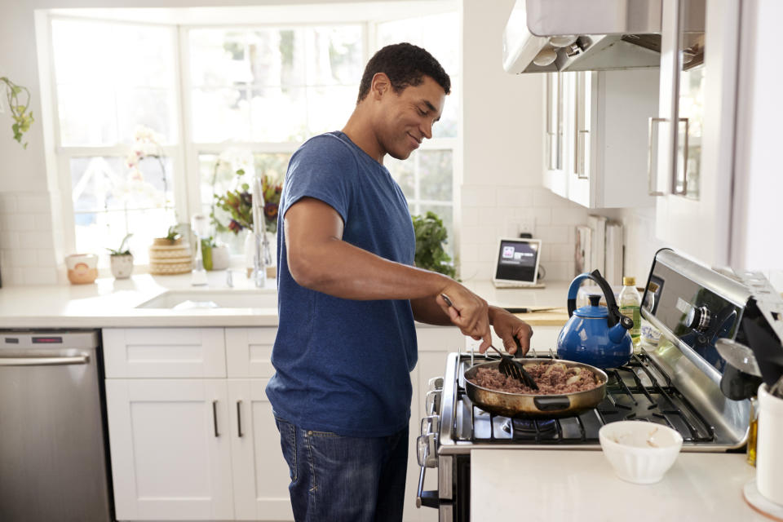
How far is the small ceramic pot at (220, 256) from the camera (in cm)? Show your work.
Opposite edges: (221, 244), (221, 270)
Actual size ≈ 13.3 cm
Size in the image = 270 - 244 = 26 px
Focal length ≈ 750 px
Distance from the camera = focal length · actual size / size in the image = 750 · 13.3 / 26 = 383.7 cm
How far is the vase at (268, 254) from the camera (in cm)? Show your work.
Opposite edges: (249, 231), (251, 278)
Actual size ≈ 23.0 cm
Size in the image = √((251 - 249)² + (278 - 231)²) = 47 px
Distance from the camera = focal length · actual size / size in the image = 750 · 23.0 / 47 = 367.0 cm
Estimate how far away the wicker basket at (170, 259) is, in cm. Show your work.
Opposite edges: (148, 256), (192, 256)
Actual size ≈ 21.9 cm
Size in the image = 192 - 148 = 44 px
Distance from the camera = focal length · actual size / size in the image = 750 · 21.9 / 44 = 373.3 cm
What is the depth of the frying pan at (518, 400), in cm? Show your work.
Opposite edges: (464, 388), (607, 388)
Actual size ≈ 26.5 cm
Size in the image = 607 - 464 = 143 px
Distance from the camera = focal length · actual size / size in the image = 750 · 26.5 / 143 = 139.0 cm
